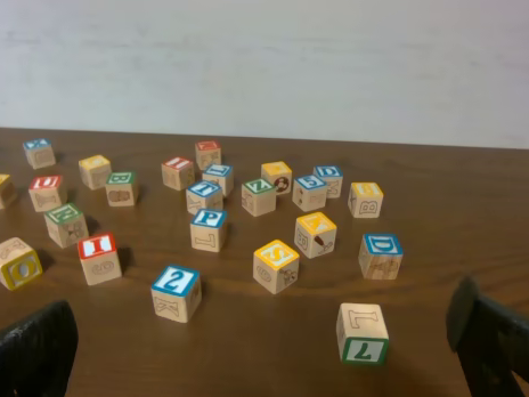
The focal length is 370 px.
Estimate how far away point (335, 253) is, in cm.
36.5
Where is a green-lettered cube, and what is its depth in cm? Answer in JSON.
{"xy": [360, 323], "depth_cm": 25.5}
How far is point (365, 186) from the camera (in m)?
0.42
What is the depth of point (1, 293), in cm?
31.6
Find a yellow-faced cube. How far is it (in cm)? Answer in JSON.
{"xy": [275, 258], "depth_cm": 31.1}
